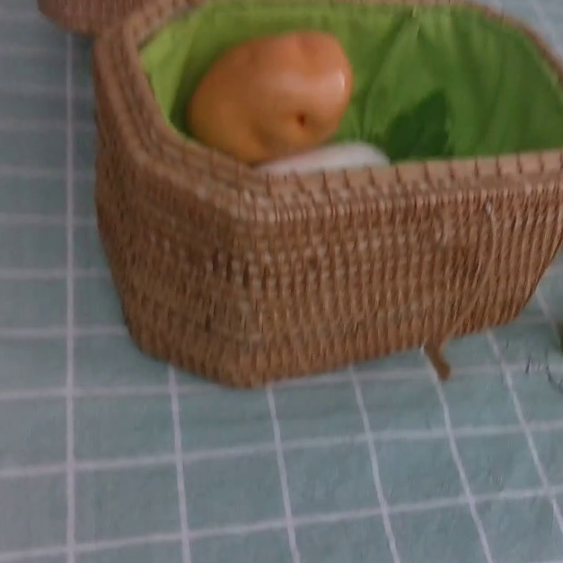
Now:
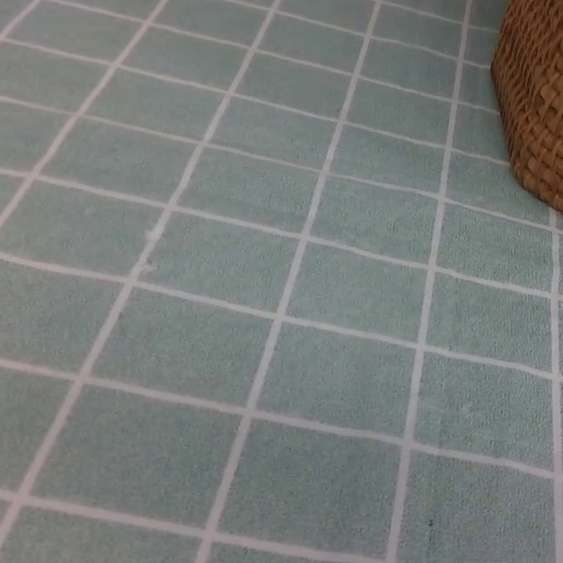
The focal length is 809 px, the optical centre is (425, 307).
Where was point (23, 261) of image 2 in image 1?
out of view
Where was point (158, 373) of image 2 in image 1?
out of view
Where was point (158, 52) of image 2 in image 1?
out of view
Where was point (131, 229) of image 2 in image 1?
out of view
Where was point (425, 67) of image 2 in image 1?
[37, 242]
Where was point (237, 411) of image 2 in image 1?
out of view
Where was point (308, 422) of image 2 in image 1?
out of view
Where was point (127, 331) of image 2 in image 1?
out of view
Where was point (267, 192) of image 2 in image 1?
out of view
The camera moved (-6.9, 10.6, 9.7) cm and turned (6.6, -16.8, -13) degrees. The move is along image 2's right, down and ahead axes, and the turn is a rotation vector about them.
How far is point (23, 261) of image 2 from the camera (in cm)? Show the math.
In image 1: out of view, so can't triangulate
Depth ~ 25.9 cm
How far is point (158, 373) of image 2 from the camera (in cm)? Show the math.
In image 1: out of view, so can't triangulate
Depth ~ 24.0 cm
